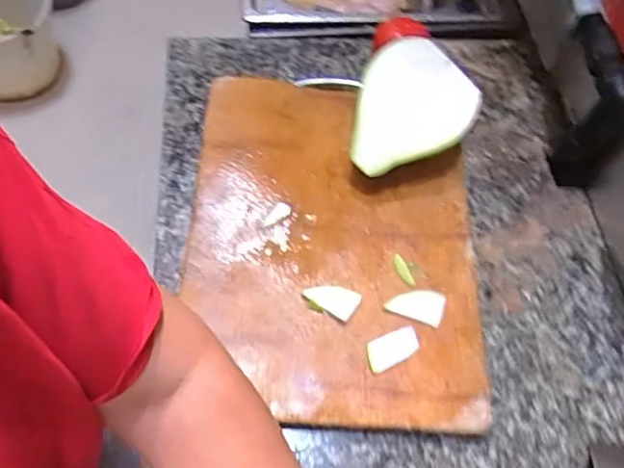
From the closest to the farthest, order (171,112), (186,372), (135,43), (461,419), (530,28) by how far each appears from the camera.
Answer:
(186,372) → (461,419) → (171,112) → (530,28) → (135,43)

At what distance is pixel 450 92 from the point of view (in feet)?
1.902

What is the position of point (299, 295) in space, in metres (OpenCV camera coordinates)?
(-0.013, 0.061, 0.547)

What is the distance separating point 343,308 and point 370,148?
16.7cm

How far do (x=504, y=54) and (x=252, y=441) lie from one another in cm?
61.3

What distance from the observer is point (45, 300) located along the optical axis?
0.790ft

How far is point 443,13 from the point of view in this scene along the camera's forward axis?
30.73 inches

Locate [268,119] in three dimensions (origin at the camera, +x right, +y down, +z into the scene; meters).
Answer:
(-0.050, -0.131, 0.634)

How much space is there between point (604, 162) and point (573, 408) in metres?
0.273

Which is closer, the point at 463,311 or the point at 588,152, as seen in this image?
the point at 463,311

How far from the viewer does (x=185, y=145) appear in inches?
25.23

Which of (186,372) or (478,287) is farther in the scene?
(478,287)

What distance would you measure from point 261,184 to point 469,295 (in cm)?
24.7

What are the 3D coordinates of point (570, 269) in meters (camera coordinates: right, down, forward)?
(0.279, 0.038, 0.596)

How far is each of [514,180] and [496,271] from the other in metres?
0.120

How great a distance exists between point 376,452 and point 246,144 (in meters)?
0.347

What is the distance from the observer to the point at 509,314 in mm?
573

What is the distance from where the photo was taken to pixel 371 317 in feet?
1.770

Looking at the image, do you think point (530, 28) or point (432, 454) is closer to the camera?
point (432, 454)

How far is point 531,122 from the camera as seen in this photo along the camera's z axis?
68.9 centimetres

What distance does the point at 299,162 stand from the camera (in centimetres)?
61.7

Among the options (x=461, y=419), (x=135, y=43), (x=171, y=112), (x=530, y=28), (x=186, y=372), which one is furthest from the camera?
(x=135, y=43)

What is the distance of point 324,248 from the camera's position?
574 millimetres
